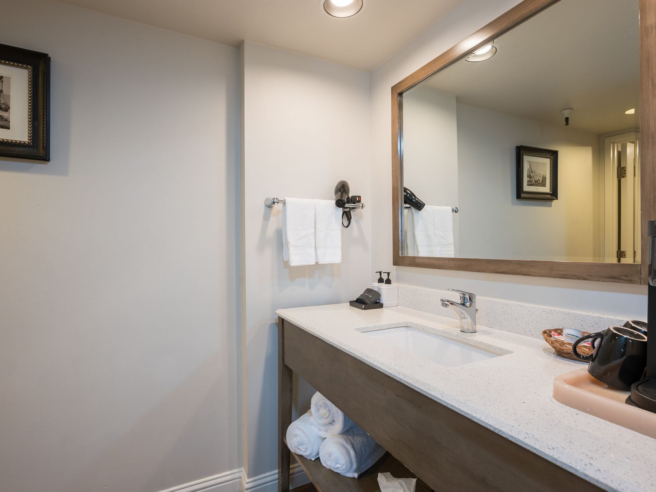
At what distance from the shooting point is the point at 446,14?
1.44 meters

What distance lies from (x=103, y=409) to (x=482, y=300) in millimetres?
1608

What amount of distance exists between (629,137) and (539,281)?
0.47 meters

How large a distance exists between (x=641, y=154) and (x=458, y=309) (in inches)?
26.2

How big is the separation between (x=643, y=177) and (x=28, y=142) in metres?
2.02

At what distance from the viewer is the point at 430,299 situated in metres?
1.54

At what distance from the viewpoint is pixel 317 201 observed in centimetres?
171

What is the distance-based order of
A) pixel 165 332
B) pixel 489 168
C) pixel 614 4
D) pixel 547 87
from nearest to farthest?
pixel 614 4
pixel 547 87
pixel 489 168
pixel 165 332

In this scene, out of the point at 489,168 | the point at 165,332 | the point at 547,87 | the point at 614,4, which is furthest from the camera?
the point at 165,332

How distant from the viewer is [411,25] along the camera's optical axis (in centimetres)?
152

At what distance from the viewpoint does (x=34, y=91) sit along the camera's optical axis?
1.37 m

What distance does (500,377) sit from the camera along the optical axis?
80 cm

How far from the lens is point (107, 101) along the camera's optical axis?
1.51 m

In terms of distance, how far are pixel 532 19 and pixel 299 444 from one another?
1.75m

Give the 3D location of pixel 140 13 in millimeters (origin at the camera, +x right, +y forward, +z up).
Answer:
(-796, 1496, 985)

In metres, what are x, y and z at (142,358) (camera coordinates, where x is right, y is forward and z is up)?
(-0.82, 1.55, -0.50)

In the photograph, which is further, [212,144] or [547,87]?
[212,144]

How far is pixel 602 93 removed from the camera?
97cm

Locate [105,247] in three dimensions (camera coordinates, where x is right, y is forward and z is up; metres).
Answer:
(-0.94, 1.50, -0.01)

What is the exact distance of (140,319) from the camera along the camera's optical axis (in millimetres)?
1553

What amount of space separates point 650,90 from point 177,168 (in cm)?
168

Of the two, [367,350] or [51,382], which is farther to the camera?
[51,382]
